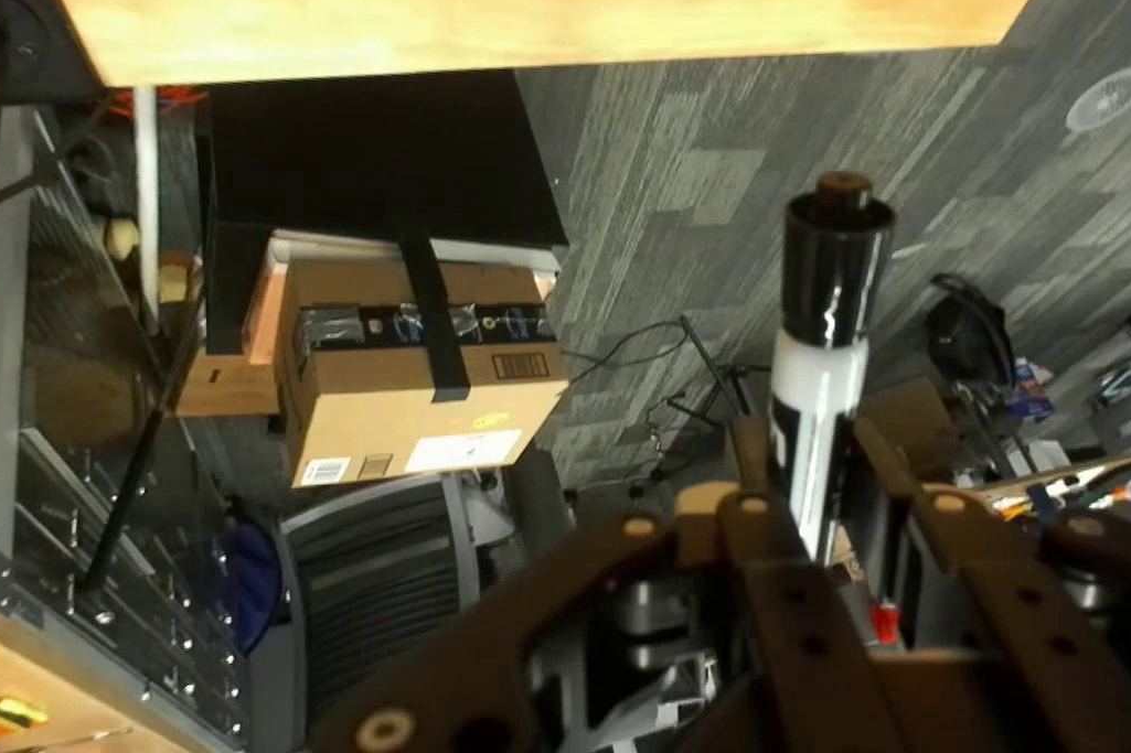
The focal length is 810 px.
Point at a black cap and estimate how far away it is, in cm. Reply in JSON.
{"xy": [840, 219], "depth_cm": 13.3}
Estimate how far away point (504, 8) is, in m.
0.43
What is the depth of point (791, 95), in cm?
185.8
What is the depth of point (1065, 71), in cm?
211.0
